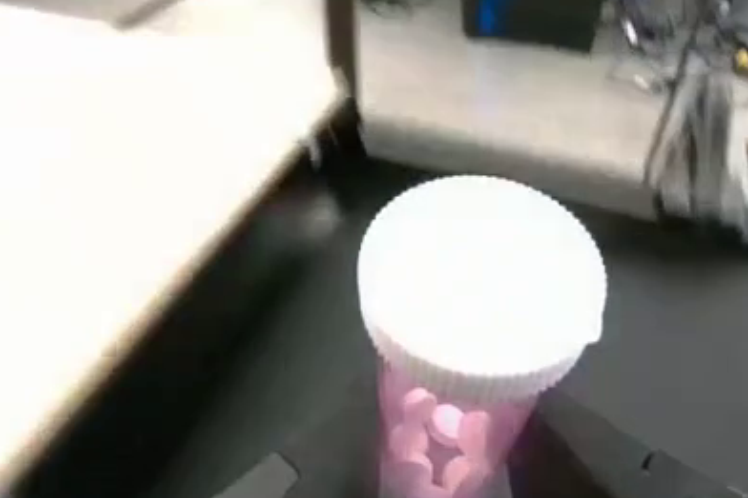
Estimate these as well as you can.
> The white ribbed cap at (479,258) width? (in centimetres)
About 2.6 centimetres across.
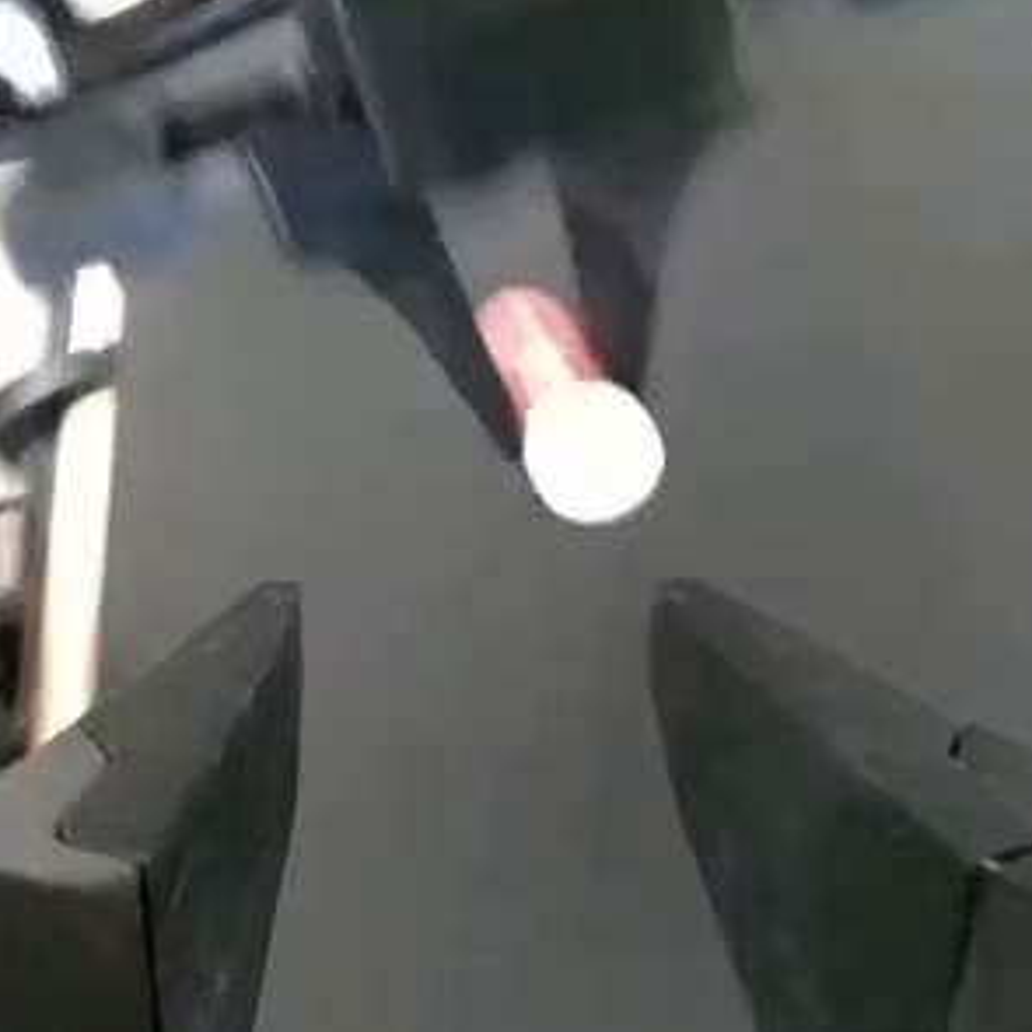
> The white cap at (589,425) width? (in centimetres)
About 2.8 centimetres across.
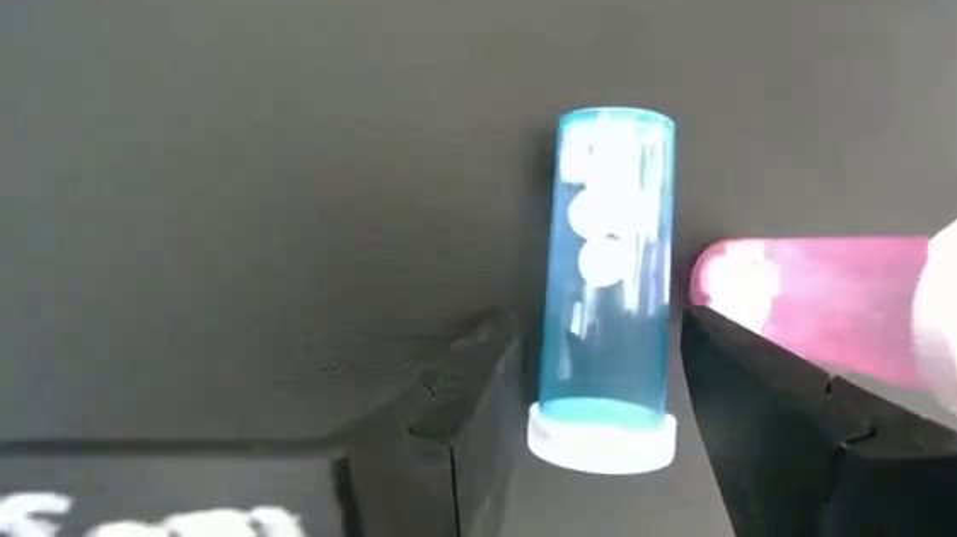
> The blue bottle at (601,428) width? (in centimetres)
About 2.1 centimetres across.
